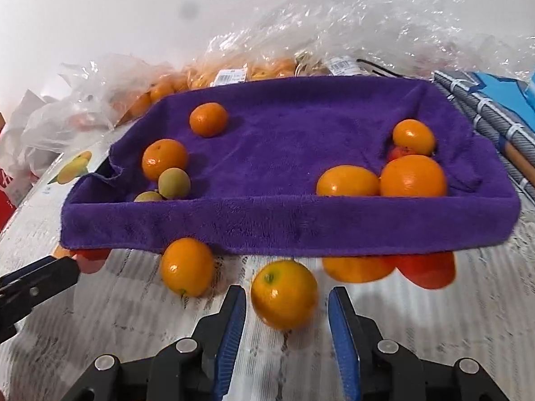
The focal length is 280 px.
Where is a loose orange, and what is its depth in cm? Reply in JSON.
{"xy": [284, 294], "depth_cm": 11.5}
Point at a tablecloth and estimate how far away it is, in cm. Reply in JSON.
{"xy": [484, 323], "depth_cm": 11.6}
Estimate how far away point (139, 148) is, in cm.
25.2
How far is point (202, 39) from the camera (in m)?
0.383
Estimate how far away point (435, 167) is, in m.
0.143
